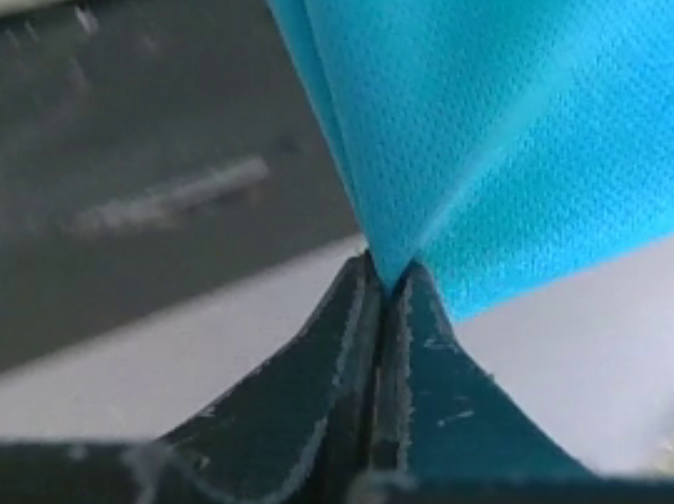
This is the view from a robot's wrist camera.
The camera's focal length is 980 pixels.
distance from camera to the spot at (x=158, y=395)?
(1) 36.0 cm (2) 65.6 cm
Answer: 1
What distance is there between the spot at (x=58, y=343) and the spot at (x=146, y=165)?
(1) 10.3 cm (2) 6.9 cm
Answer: 2
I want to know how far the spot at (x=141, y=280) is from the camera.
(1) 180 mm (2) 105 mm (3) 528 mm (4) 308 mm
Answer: 4
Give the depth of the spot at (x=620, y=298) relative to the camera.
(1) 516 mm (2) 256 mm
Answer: 1
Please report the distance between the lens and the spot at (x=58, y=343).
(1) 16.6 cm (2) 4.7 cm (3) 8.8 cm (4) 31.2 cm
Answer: 4
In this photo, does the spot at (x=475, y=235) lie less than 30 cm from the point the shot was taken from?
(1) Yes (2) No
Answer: 1
